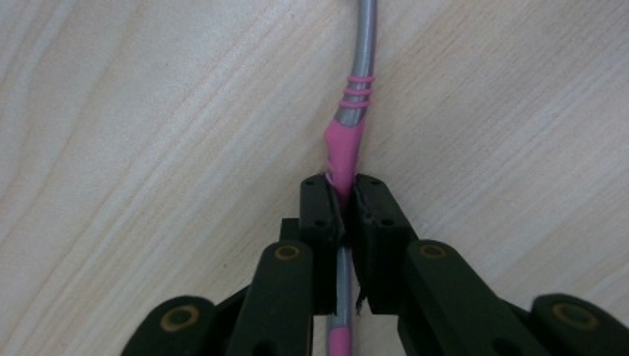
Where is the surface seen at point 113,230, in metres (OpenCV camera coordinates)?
(-0.075, 0.019, 0.119)

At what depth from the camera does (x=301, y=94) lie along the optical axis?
105mm

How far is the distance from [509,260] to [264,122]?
4.05 inches

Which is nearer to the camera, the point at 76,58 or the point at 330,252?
the point at 330,252

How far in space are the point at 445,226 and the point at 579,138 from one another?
2.06 inches

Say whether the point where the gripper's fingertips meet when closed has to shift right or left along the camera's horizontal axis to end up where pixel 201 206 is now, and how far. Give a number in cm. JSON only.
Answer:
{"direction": "left", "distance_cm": 5.0}

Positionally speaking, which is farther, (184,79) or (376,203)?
(184,79)

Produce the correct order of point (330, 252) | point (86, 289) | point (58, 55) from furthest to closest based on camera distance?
point (86, 289)
point (58, 55)
point (330, 252)

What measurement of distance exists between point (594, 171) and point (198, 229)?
141 millimetres

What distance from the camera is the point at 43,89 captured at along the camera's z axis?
0.11 m

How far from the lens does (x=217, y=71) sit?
103mm

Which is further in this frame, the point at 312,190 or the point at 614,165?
the point at 614,165

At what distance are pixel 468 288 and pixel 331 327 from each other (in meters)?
0.05

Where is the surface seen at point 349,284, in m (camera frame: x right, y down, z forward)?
(0.011, 0.032, 0.098)

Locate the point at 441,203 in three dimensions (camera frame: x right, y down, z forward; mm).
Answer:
(45, 9, 114)

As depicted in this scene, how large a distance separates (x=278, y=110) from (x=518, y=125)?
80 millimetres

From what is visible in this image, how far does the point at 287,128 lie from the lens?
4.24 inches

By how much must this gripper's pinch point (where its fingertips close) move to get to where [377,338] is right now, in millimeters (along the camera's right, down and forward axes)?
(16, 58, 16)

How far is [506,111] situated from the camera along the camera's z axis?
0.345 ft

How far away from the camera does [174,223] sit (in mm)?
118

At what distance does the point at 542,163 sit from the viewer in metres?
0.11

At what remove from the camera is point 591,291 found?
0.12 meters

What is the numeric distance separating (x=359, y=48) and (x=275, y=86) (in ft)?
0.10

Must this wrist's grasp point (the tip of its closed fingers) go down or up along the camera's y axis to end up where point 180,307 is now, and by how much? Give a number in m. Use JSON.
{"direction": "down", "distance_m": 0.016}

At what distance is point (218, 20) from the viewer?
9.9cm

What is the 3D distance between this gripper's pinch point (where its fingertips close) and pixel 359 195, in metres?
0.03

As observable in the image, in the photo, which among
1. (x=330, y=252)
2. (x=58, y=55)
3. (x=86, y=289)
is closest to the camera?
(x=330, y=252)
